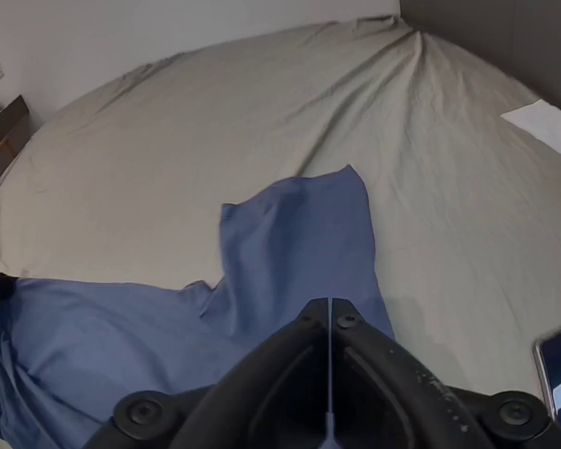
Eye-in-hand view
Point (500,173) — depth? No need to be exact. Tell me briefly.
Estimated at 10 inches.

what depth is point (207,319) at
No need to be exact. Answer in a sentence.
Its depth is about 9 inches.

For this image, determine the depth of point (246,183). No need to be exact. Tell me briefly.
Close to 14 inches.

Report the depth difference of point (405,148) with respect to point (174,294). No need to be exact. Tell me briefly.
2 inches, approximately.

